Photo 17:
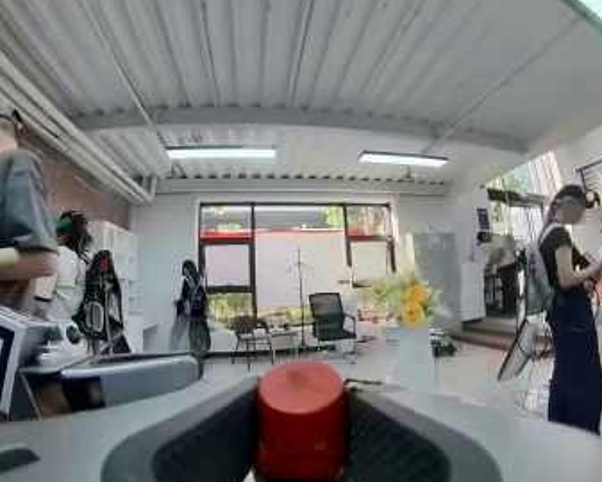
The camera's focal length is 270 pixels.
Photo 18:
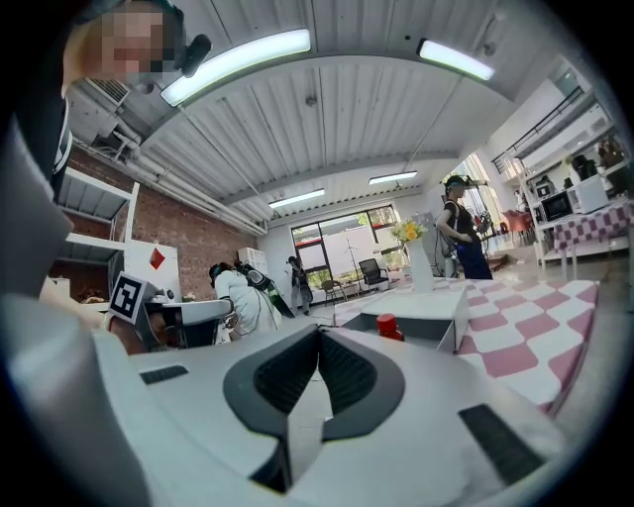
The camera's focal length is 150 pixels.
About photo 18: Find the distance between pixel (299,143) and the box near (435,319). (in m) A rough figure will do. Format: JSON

{"estimate_m": 2.6}

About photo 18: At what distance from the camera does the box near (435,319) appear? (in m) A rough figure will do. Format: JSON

{"estimate_m": 0.2}

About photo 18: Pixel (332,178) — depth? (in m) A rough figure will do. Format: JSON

{"estimate_m": 3.3}

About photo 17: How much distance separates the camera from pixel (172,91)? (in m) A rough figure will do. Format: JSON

{"estimate_m": 2.3}

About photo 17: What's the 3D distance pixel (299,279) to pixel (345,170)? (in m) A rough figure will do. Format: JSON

{"estimate_m": 2.0}

